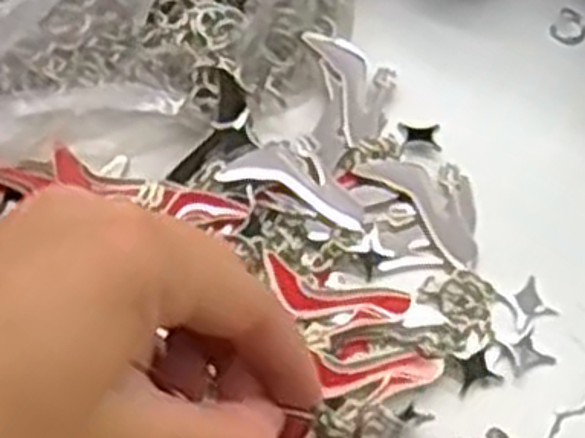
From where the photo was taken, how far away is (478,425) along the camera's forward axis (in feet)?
1.06

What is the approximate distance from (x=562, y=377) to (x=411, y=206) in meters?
0.07

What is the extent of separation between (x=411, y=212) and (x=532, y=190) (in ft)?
0.14

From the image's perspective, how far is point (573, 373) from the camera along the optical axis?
332 millimetres

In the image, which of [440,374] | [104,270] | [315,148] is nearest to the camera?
[104,270]

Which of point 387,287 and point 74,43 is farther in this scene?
point 74,43

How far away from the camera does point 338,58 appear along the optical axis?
1.236ft

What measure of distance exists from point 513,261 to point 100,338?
6.31 inches

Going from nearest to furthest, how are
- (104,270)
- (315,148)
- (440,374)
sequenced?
(104,270) → (440,374) → (315,148)

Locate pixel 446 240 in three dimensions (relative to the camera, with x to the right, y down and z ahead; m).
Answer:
(0.049, 0.007, 0.353)

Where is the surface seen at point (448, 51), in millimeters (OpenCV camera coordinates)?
(55, -59, 389)

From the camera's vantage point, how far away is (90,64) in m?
0.38

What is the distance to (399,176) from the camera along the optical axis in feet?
1.19

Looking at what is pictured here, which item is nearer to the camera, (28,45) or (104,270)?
(104,270)

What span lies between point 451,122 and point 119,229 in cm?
16.7

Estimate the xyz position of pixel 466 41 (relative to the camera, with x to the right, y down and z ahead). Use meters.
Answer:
(0.062, -0.063, 0.392)

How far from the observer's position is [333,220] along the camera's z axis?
1.158ft

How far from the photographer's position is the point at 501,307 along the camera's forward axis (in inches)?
13.47

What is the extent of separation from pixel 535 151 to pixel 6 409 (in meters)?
0.21

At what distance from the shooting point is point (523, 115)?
1.241 feet

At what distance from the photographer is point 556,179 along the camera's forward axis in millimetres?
365

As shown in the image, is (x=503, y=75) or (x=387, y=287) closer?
(x=387, y=287)

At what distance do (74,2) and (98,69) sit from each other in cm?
2.5
